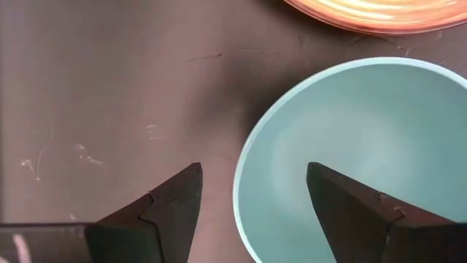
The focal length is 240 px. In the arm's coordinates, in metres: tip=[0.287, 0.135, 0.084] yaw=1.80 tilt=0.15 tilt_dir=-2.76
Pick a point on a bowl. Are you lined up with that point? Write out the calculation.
Bowl: pixel (370, 119)
Where the gripper would land: (250, 134)
Offset right in the picture ≈ 0.096 m
Offset up in the picture ≈ 0.014 m
Picture right, in the arm's axes = (cos(yaw), sin(yaw)) = (cos(1.80), sin(1.80)) = (-0.227, 0.974)
Picture up, in the arm's axes = (-sin(yaw), cos(yaw)) = (-0.974, -0.227)
Move = offset right * picture right + offset up * picture up = 0.096 * (-0.227, 0.974) + 0.014 * (-0.974, -0.227) = (-0.035, 0.090) m
Target = tip + move = (0.287, 0.135) + (-0.035, 0.090) = (0.252, 0.225) m
Length of the move = sqrt((-0.035)^2 + 0.090^2) = 0.097 m
Lined up (within 0.02 m)? 0.097 >= 0.02, so no
